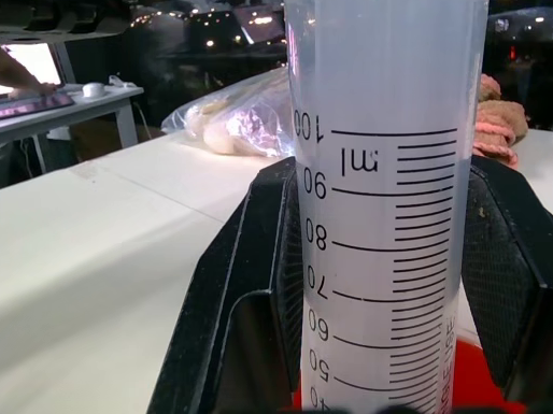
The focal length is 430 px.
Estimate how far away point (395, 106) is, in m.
0.068
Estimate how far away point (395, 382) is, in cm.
8.5
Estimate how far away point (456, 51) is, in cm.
6.9
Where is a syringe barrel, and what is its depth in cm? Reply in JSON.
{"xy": [386, 16], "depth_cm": 6.5}
